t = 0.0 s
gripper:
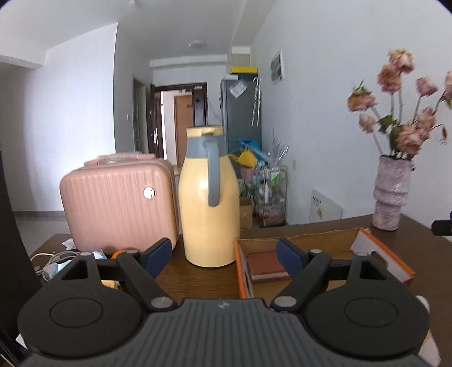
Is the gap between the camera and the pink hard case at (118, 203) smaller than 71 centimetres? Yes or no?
yes
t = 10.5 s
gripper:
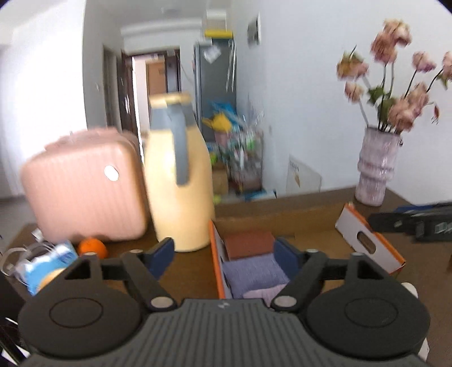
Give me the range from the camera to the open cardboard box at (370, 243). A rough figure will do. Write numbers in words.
thirty-five centimetres
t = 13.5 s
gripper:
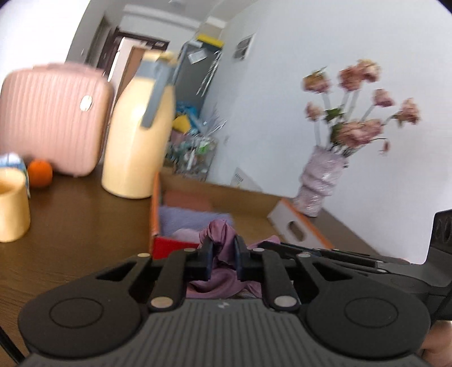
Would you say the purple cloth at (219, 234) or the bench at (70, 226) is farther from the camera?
the bench
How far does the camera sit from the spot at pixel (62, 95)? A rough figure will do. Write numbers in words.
thirty centimetres
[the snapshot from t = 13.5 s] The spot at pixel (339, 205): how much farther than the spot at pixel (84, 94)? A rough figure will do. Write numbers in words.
forty-eight centimetres
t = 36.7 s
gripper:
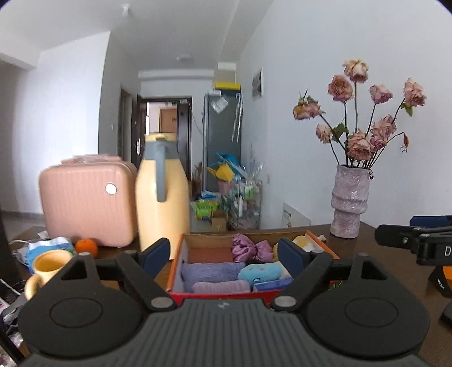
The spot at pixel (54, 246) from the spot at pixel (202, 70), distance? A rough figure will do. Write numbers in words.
four hundred forty-four centimetres
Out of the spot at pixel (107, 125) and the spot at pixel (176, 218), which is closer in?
the spot at pixel (176, 218)
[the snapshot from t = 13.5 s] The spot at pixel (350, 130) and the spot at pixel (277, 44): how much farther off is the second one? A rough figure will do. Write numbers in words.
ninety-two centimetres
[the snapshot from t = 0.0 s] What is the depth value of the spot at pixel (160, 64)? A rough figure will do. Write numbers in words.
three hundred seventy centimetres
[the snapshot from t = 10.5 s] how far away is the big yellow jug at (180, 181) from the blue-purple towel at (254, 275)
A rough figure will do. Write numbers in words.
nineteen centimetres
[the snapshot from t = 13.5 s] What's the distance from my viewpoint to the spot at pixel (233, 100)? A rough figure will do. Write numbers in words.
one hundred ninety-six centimetres
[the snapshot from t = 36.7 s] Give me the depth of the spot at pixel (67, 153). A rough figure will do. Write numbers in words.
two hundred twenty-one centimetres
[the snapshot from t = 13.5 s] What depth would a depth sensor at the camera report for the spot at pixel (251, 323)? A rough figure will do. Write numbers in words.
five centimetres
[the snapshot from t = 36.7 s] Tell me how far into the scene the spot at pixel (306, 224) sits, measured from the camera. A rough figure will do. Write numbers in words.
one hundred twenty-eight centimetres
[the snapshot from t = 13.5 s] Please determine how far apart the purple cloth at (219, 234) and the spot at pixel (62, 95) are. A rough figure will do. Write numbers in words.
forty-three centimetres
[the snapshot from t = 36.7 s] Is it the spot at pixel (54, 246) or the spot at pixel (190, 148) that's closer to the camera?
the spot at pixel (54, 246)
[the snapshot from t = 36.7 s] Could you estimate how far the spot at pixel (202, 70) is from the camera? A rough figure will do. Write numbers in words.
three hundred ninety-three centimetres
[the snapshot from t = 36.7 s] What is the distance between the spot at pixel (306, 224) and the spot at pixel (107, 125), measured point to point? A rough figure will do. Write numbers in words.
two hundred seventy-eight centimetres
